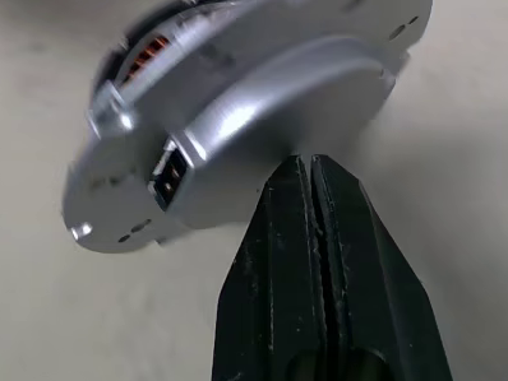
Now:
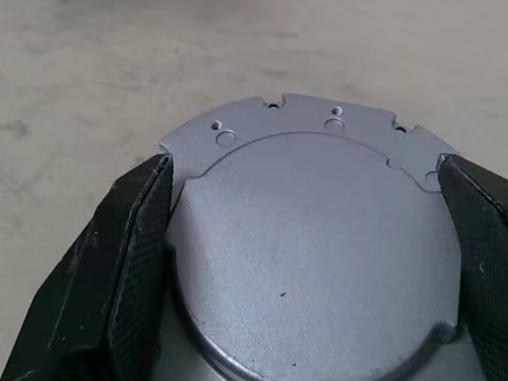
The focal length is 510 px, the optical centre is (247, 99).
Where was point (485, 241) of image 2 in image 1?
on the gripper
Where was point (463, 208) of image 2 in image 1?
on the gripper
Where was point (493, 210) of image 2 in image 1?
on the gripper
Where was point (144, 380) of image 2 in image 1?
on the gripper
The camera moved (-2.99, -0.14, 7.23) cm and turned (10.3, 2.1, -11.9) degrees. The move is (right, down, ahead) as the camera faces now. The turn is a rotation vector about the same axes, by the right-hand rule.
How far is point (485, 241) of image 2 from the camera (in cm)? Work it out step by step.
Match in image 1: it moves with the camera, so can't triangulate
Estimated depth: about 8.3 cm
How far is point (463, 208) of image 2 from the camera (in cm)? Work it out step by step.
Match in image 1: it moves with the camera, so can't triangulate
Estimated depth: about 9.2 cm
